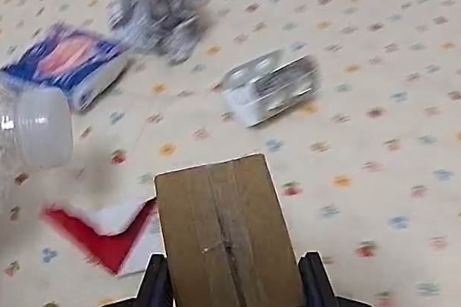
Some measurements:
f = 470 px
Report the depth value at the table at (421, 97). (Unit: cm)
26.0 centimeters from the camera.
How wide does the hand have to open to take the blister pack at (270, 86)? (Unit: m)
Approximately 0.052 meters.
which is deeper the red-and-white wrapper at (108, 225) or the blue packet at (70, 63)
The blue packet is more distant.
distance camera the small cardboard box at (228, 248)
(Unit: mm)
114 millimeters.
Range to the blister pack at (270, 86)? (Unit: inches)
The blister pack at (270, 86) sits about 9.0 inches away.
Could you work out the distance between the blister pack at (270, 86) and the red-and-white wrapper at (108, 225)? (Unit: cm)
The distance is about 10.4 centimeters.
